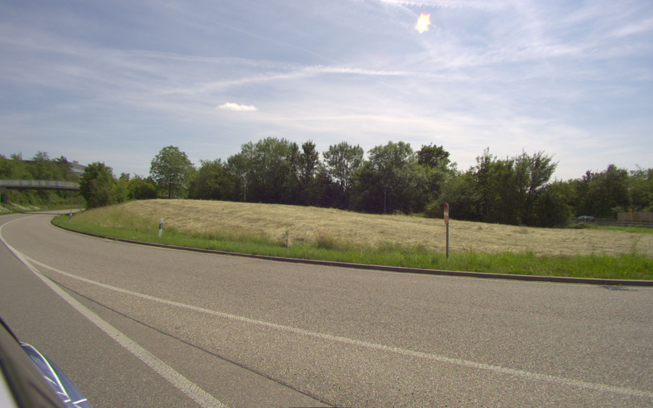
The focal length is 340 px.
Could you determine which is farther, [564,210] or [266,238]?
[564,210]

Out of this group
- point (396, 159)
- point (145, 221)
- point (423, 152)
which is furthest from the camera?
point (423, 152)

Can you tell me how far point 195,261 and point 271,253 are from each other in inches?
87.8

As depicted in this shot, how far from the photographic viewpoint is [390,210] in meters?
44.2

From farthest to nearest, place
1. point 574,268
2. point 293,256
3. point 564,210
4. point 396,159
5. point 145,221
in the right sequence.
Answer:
1. point 396,159
2. point 564,210
3. point 145,221
4. point 293,256
5. point 574,268

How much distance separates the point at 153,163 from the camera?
217ft

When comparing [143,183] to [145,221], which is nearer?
[145,221]

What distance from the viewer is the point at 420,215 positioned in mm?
39166

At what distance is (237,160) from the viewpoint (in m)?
70.7

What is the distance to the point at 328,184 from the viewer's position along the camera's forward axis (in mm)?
53413

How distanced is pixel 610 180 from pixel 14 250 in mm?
77800

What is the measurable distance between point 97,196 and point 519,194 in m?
57.4

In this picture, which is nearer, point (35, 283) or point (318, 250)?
point (35, 283)

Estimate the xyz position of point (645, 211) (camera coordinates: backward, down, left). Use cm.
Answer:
(-5302, 133, -5055)

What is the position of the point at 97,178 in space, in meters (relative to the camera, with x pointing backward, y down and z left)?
(-55.79, -3.86, 36.80)

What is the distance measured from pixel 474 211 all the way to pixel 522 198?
465 cm

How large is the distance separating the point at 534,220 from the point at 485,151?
963 cm

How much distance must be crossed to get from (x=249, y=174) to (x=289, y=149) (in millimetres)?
8565

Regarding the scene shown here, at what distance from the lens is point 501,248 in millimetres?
11661

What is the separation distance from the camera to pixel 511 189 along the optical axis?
34.7 metres

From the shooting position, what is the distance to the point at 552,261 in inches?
342

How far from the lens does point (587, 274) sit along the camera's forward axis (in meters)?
7.59

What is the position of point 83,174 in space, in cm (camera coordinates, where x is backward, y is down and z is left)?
(-6209, -505, 4358)
